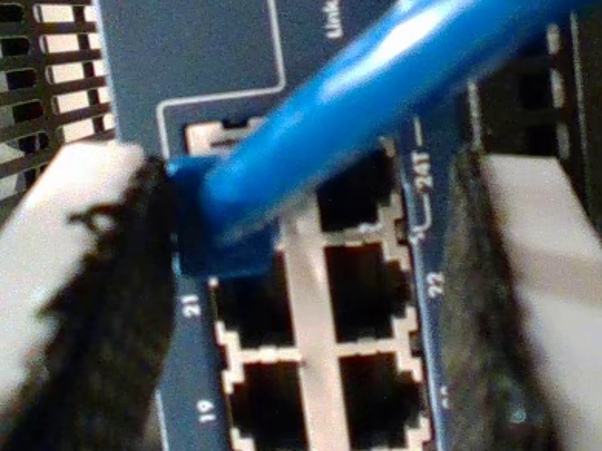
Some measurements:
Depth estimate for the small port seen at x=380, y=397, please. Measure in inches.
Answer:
Somewhere near 5.2 inches.
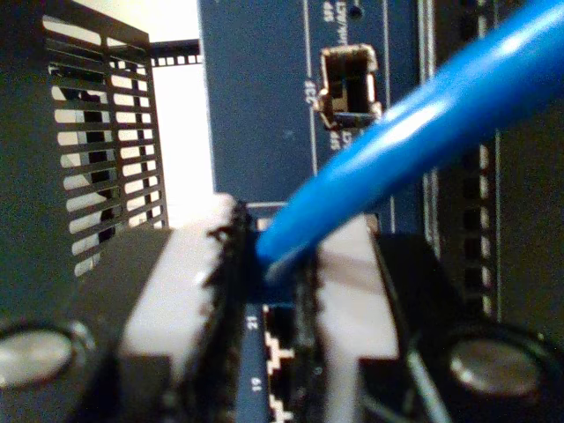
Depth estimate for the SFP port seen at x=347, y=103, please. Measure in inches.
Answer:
Somewhere near 4.7 inches.
